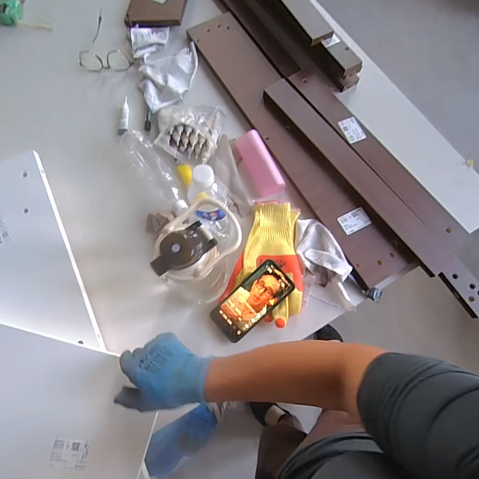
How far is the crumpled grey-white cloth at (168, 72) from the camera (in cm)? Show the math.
Edges: (139, 87), (197, 66)
True span parallel to the image plane: about 15.6 cm
Span in pixels = sqrt((197 - 139)^2 + (87 - 66)^2) = 62 px
Focal length: about 310 px
Distance = focal length * true span / span in pixels = 310 * 15.6 / 62 = 78.0 cm
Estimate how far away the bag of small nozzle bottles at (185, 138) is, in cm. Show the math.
Edges: (156, 120), (224, 120)
True span parallel to the image plane: about 14.9 cm
Span in pixels = 224 - 156 = 68 px
Distance = focal length * true span / span in pixels = 310 * 14.9 / 68 = 67.9 cm
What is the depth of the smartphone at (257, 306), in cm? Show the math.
Edges: (220, 330), (283, 271)
True span parallel to the image plane: about 16.2 cm
Span in pixels = sqrt((283 - 220)^2 + (330 - 271)^2) = 86 px
Distance = focal length * true span / span in pixels = 310 * 16.2 / 86 = 58.4 cm
